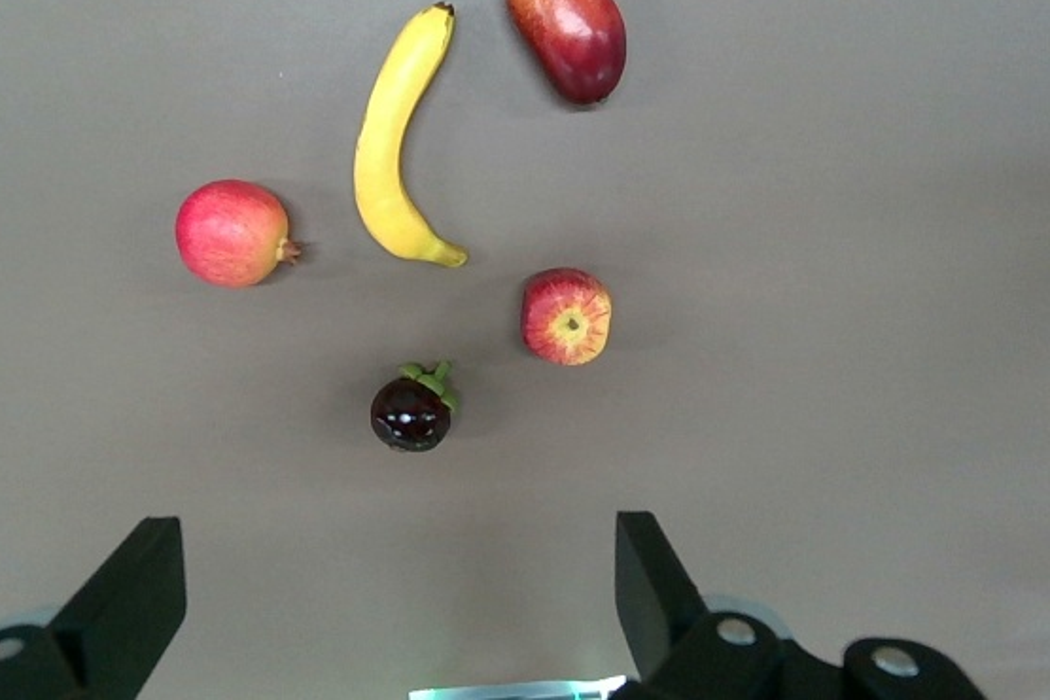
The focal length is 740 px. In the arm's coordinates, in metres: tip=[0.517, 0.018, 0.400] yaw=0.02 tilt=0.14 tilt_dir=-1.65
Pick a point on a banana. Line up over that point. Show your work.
Banana: at (392, 218)
Spot straight below the gripper: (443, 213)
Gap right in the image ≈ -0.036 m
Gap up in the image ≈ 0.004 m
Image right, in the arm's axes = (cos(yaw), sin(yaw)) = (cos(0.02), sin(0.02)) = (1.000, 0.020)
Image up, in the arm's axes = (-sin(yaw), cos(yaw)) = (-0.020, 1.000)
Move = gap right * image right + gap up * image up = -0.036 * (1.000, 0.020) + 0.004 * (-0.020, 1.000) = (-0.036, 0.003) m
Target = tip + move = (0.517, 0.018) + (-0.036, 0.003) = (0.481, 0.021) m
Distance to move = sqrt((-0.036)^2 + 0.003^2) = 0.036 m
Lined up before moving (within 0.02 m)? 0.036 >= 0.02, so no
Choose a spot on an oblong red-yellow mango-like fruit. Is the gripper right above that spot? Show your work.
Oblong red-yellow mango-like fruit: at (564, 10)
Spot straight below the gripper: (443, 213)
Gap right in the image ≈ 0.083 m
Gap up in the image ≈ 0.142 m
Image right, in the arm's axes = (cos(yaw), sin(yaw)) = (cos(0.02), sin(0.02)) = (1.000, 0.020)
Image up, in the arm's axes = (-sin(yaw), cos(yaw)) = (-0.020, 1.000)
Move = gap right * image right + gap up * image up = 0.083 * (1.000, 0.020) + 0.142 * (-0.020, 1.000) = (0.080, 0.144) m
Target = tip + move = (0.517, 0.018) + (0.080, 0.144) = (0.597, 0.162) m
Distance to move = sqrt(0.080^2 + 0.144^2) = 0.165 m
Lined up (within 0.02 m)? 0.165 >= 0.02, so no
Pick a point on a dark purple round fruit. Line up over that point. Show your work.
Dark purple round fruit: at (409, 415)
Spot straight below the gripper: (443, 213)
Gap right in the image ≈ -0.028 m
Gap up in the image ≈ -0.140 m
Image right, in the arm's axes = (cos(yaw), sin(yaw)) = (cos(0.02), sin(0.02)) = (1.000, 0.020)
Image up, in the arm's axes = (-sin(yaw), cos(yaw)) = (-0.020, 1.000)
Move = gap right * image right + gap up * image up = -0.028 * (1.000, 0.020) + (-0.140) * (-0.020, 1.000) = (-0.025, -0.141) m
Target = tip + move = (0.517, 0.018) + (-0.025, -0.141) = (0.492, -0.123) m
Distance to move = sqrt((-0.025)^2 + (-0.141)^2) = 0.143 m
Lined up before moving (within 0.02 m)? 0.143 >= 0.02, so no
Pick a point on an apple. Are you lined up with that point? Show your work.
Apple: at (568, 303)
Spot straight below the gripper: (443, 213)
Gap right in the image ≈ 0.087 m
Gap up in the image ≈ -0.054 m
Image right, in the arm's axes = (cos(yaw), sin(yaw)) = (cos(0.02), sin(0.02)) = (1.000, 0.020)
Image up, in the arm's axes = (-sin(yaw), cos(yaw)) = (-0.020, 1.000)
Move = gap right * image right + gap up * image up = 0.087 * (1.000, 0.020) + (-0.054) * (-0.020, 1.000) = (0.088, -0.052) m
Target = tip + move = (0.517, 0.018) + (0.088, -0.052) = (0.605, -0.034) m
Distance to move = sqrt(0.088^2 + (-0.052)^2) = 0.102 m
Lined up (within 0.02 m)? 0.102 >= 0.02, so no
